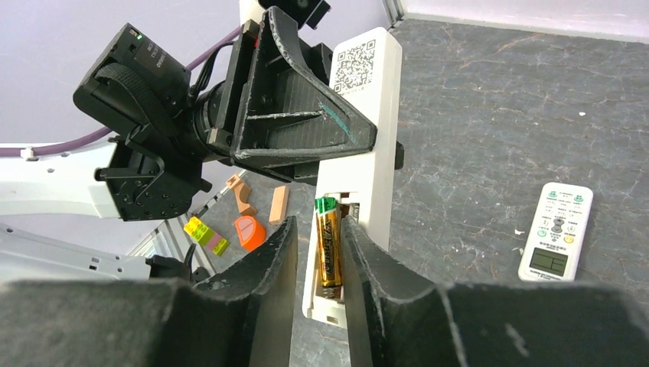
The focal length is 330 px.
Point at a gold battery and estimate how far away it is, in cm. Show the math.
Position in the image: (327, 222)
Endpoints: (326, 197), (333, 296)
Apparent size = √((333 − 326)² + (296 − 197)²) = 99 px
Real size ≈ 4.7 cm
Distance from the camera = focal length × real size / apparent size = 330 × 4.7 / 99 = 15.7 cm
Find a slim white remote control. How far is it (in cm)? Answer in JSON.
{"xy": [555, 238], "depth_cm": 36.2}
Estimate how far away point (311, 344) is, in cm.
44.2
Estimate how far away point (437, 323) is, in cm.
3.6
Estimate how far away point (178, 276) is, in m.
0.469
